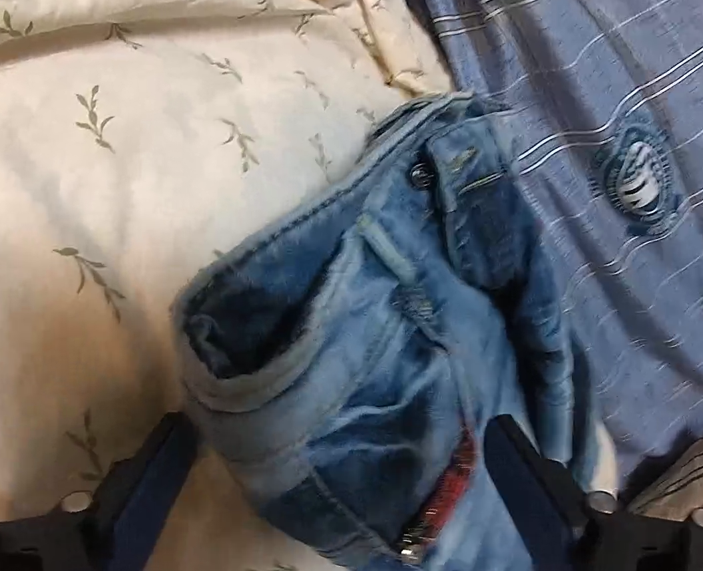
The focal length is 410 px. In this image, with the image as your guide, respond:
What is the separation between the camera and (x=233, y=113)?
15.3 centimetres

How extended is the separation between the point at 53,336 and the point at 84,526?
5.2cm

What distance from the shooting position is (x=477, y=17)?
296 millimetres

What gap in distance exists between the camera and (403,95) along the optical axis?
0.921 feet

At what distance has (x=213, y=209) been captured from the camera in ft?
0.446

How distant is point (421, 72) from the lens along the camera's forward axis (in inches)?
11.26

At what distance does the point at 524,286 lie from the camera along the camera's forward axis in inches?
9.39

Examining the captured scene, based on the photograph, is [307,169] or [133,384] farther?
[307,169]

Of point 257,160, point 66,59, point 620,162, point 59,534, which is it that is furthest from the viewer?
point 620,162

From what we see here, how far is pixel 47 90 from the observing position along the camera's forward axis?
95 millimetres

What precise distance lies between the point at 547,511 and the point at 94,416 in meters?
0.115

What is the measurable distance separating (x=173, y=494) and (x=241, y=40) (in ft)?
0.625

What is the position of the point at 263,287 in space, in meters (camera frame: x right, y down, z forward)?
(-0.024, 0.000, 0.109)

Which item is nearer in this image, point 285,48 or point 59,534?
point 59,534

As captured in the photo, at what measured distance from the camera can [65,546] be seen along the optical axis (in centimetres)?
4.9

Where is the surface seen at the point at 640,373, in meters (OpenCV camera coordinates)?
(0.411, 0.117, 0.467)

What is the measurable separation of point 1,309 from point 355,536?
124 millimetres
